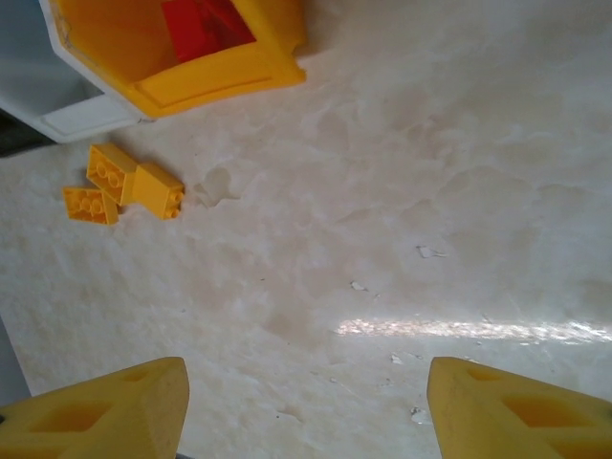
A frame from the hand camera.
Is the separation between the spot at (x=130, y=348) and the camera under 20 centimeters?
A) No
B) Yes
A
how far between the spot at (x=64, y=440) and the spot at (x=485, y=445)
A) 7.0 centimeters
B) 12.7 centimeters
A
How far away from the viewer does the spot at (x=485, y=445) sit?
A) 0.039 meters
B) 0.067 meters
B
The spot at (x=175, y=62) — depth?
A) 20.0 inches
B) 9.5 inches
B
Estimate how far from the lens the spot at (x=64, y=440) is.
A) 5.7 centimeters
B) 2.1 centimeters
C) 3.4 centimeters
A
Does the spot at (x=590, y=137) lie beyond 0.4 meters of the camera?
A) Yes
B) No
B
